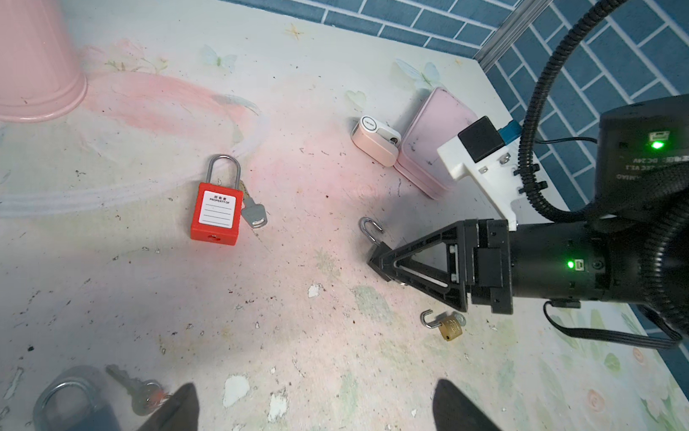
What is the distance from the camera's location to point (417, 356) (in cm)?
28.9

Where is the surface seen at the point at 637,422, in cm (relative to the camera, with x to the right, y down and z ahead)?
(37.4, 24.8, 39.8)

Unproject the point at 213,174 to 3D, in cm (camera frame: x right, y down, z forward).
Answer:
(-13.3, -3.8, 27.4)

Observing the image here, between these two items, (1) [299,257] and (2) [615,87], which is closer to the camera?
(1) [299,257]

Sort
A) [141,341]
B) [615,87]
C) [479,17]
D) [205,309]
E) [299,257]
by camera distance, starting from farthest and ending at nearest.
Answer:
[479,17] > [615,87] > [299,257] > [205,309] > [141,341]

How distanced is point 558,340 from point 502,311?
260 millimetres

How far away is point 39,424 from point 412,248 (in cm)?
28.4

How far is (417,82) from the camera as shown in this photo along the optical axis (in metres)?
0.535

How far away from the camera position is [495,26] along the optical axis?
26.83 inches

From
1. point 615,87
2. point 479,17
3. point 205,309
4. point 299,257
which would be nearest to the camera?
point 205,309

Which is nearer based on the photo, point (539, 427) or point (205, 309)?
point (205, 309)

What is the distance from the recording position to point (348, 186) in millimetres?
349

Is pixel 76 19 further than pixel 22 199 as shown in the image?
Yes

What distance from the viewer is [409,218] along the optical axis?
373mm

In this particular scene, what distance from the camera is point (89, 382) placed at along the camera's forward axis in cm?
16.7

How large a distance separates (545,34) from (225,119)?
682mm

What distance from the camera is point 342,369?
0.249 metres

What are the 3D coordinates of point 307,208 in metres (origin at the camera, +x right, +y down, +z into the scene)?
(-0.043, -0.005, 0.308)

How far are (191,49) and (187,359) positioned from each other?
1.075 ft

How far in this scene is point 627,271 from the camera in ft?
0.674

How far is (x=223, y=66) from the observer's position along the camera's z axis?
34.7 cm

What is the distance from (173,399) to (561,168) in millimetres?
756

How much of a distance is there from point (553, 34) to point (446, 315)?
0.619 m
